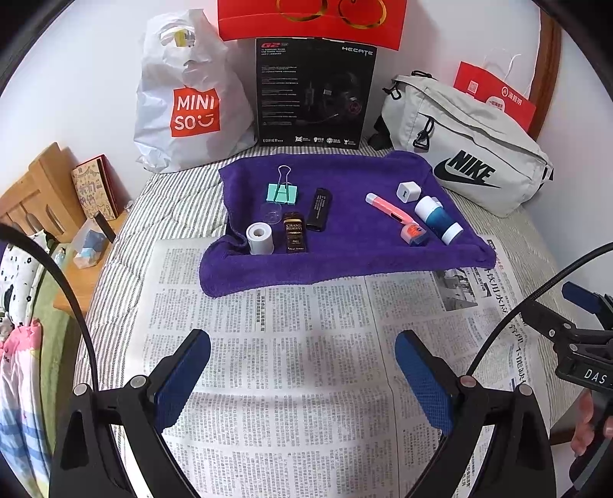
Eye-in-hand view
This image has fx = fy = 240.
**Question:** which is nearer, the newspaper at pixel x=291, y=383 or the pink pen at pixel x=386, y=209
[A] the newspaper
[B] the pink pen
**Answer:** A

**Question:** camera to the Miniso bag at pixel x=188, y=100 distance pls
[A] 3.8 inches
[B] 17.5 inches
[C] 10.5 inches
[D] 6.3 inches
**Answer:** C

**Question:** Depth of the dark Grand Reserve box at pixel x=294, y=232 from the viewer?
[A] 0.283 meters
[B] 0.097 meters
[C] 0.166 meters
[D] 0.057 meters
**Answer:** A

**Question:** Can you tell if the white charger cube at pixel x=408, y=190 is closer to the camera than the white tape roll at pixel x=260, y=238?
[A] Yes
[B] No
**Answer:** B

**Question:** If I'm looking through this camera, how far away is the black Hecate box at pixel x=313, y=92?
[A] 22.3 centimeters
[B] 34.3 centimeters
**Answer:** B

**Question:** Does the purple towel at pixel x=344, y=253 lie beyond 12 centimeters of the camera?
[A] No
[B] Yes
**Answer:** B

